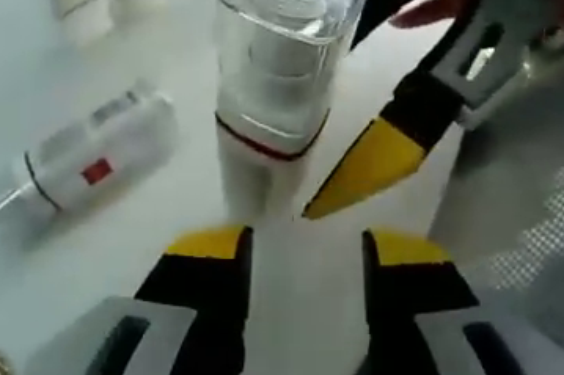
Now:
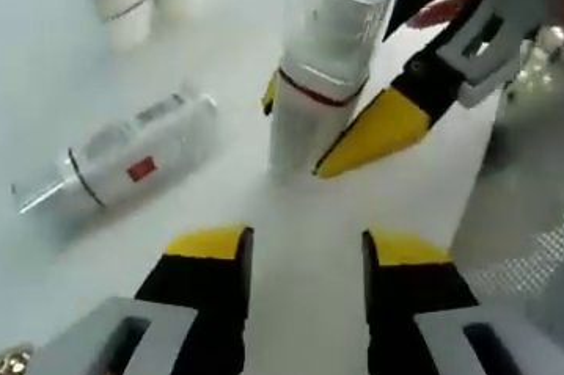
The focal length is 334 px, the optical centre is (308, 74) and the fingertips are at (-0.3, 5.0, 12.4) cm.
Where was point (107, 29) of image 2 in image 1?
[62, 25]
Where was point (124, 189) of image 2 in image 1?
[81, 192]
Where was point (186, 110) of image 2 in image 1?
[140, 109]
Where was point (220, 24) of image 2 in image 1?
[180, 17]
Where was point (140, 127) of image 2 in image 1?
[94, 128]
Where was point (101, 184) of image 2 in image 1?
[57, 189]
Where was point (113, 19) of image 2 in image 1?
[66, 16]
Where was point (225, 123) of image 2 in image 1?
[181, 120]
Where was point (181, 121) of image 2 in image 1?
[135, 121]
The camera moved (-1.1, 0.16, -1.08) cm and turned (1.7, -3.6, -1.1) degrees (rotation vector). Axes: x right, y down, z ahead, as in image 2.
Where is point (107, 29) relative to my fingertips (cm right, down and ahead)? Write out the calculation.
In image 1: (62, 25)
Lens distortion: too large to triangulate
Depth ≈ 20.1 cm
Right of the camera ≈ -14.1 cm
Down from the camera ≈ -3.2 cm
From the fingertips = (right, down, depth) - fingertips = (-14.1, -3.2, 20.1) - (-0.3, 5.0, 12.4) = (-13.8, -8.2, 7.7) cm
Between the fingers? no
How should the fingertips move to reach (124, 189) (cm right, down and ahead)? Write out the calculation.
In image 1: (81, 192)
Lens distortion: too large to triangulate
Depth ≈ 14.2 cm
Right of the camera ≈ -9.2 cm
Down from the camera ≈ 5.7 cm
From the fingertips = (right, down, depth) - fingertips = (-9.2, 5.7, 14.2) - (-0.3, 5.0, 12.4) = (-8.9, 0.7, 1.8) cm
Between the fingers? no
